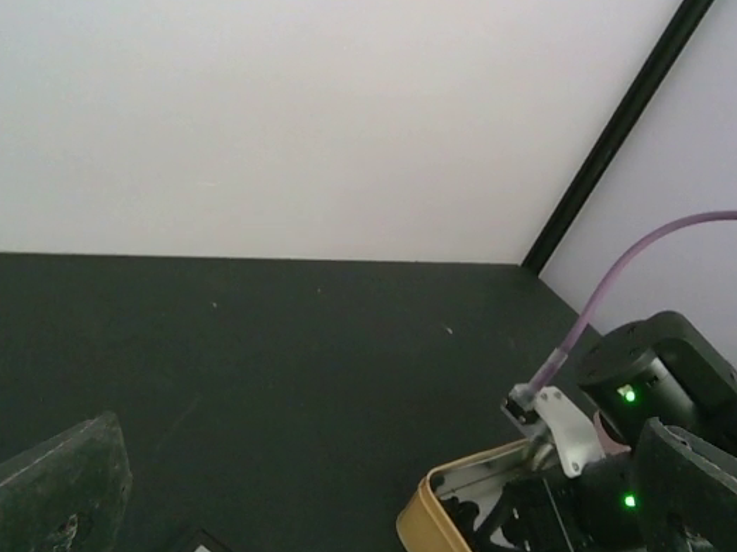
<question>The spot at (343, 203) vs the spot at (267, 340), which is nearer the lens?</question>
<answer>The spot at (267, 340)</answer>
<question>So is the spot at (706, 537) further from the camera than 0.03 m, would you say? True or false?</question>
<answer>True</answer>
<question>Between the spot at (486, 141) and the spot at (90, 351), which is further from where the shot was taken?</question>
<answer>The spot at (486, 141)</answer>
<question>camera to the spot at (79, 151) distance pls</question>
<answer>0.524 m</answer>
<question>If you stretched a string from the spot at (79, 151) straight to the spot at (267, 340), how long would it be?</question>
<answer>0.255 m</answer>
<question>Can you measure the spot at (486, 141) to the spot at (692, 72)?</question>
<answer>0.342 m</answer>
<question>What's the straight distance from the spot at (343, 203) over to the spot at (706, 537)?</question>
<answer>0.670 m</answer>
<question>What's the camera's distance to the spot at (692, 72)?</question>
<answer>0.816 m</answer>
